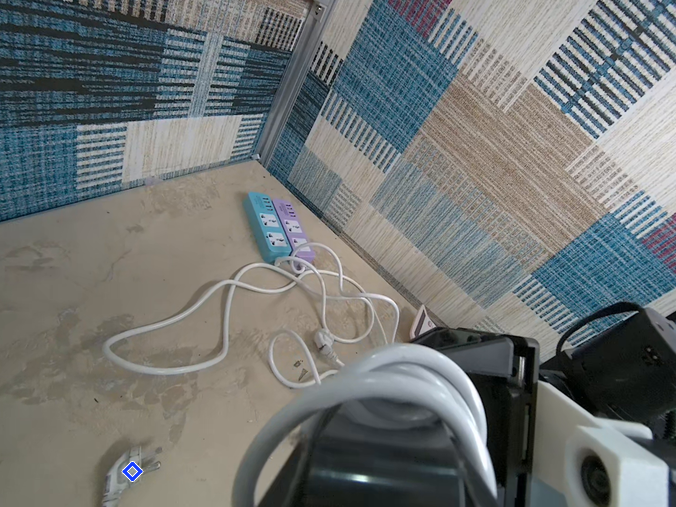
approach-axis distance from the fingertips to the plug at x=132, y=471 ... 14.1 cm.
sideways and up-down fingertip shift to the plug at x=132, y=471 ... Left by 25.6 cm, then down by 23.2 cm.
